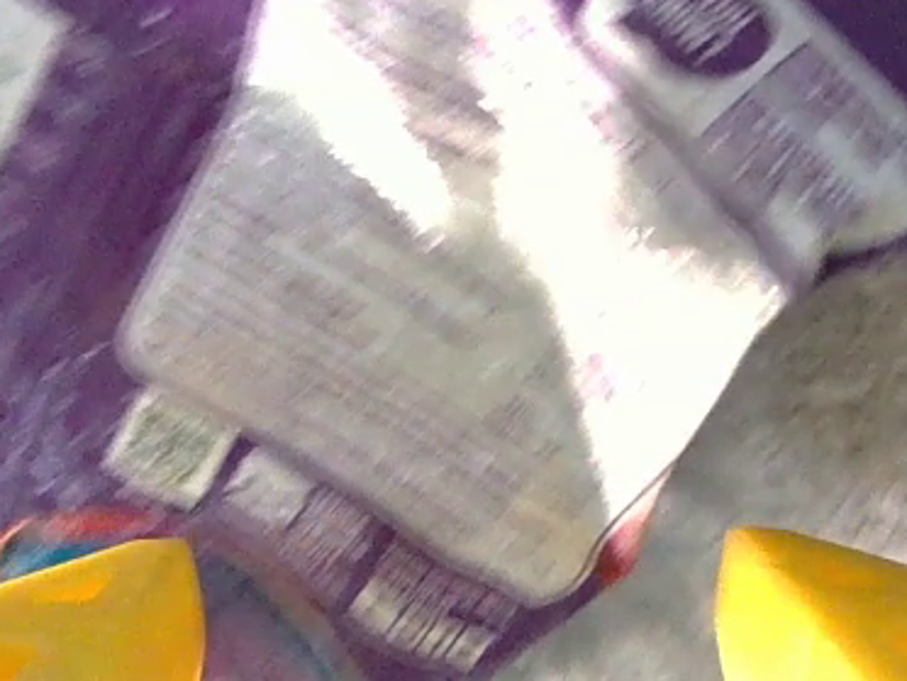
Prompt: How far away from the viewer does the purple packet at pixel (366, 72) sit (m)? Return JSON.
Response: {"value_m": 0.088}

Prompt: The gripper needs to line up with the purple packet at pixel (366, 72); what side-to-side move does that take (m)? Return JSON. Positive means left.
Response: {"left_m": 0.009}

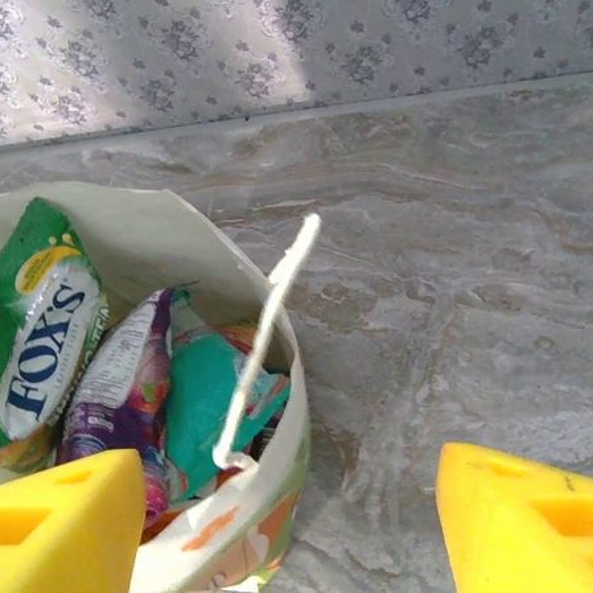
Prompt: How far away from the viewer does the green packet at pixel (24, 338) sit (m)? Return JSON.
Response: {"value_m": 0.256}

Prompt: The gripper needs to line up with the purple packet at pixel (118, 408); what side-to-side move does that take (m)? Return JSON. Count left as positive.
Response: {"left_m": 0.087}

